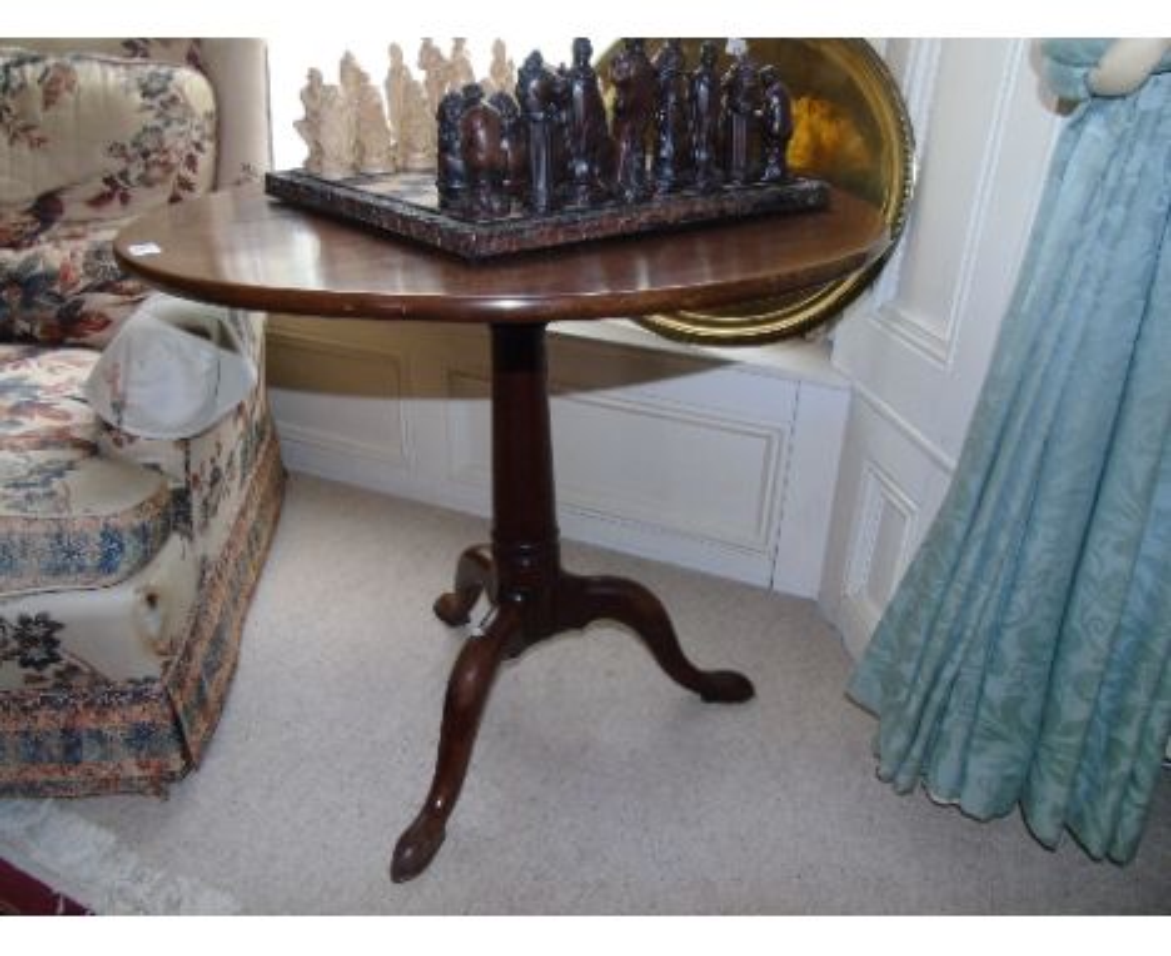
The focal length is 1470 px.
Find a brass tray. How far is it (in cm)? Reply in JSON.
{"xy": [821, 151], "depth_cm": 185.2}
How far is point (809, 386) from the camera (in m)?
1.947
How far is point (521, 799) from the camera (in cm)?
172.2
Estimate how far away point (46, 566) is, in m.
1.557
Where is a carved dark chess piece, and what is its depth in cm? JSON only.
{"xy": [586, 131], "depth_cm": 142.0}
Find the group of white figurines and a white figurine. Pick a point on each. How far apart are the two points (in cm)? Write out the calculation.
Group of white figurines: pixel (394, 121), depth ≈ 167.2 cm
White figurine: pixel (366, 121), depth ≈ 162.1 cm
Offset in the image plane ≈ 2.7 cm
Depth offset = 167.2 − 162.1 = 5.1 cm
Distance = √(offset in the image plane² + depth offset²) = √(2.7² + 5.1²) = 5.8 cm
